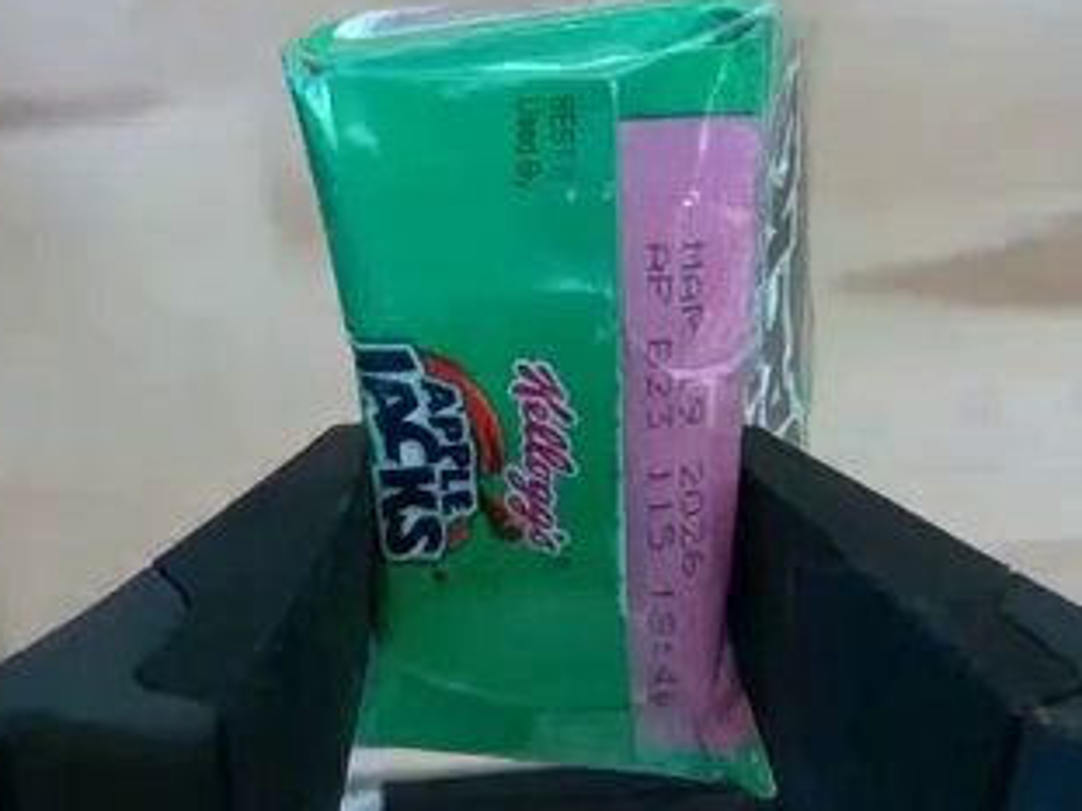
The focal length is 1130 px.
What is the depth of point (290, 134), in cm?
27.3
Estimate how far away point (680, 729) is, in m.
0.099
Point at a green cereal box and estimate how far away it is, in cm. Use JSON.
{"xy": [554, 140], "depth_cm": 8.8}
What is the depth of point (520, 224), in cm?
9.0
